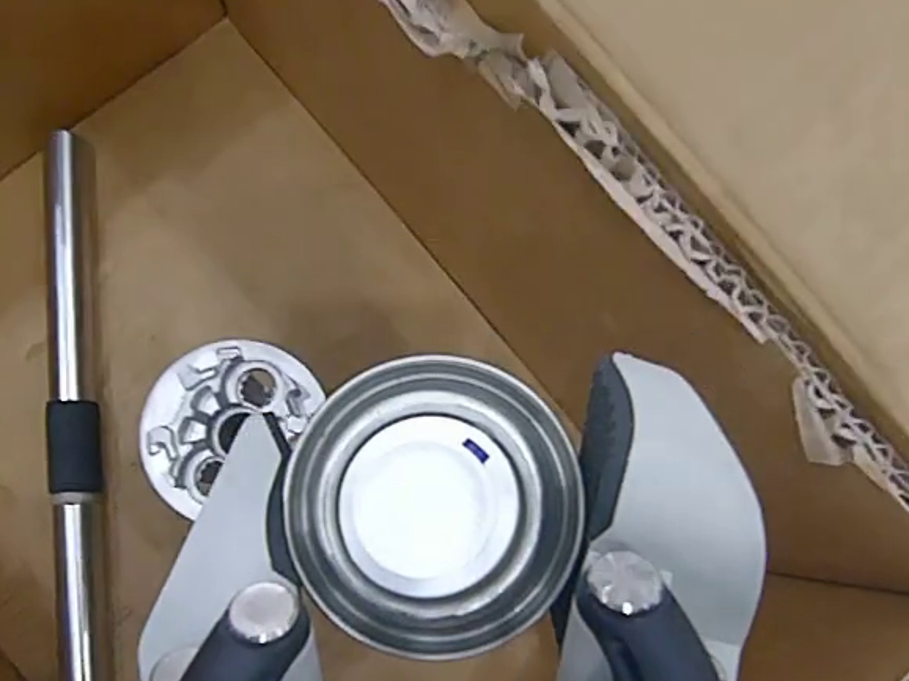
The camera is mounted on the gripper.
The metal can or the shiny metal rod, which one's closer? The metal can.
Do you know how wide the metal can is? 0.042m.
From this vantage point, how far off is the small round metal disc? 0.234m.
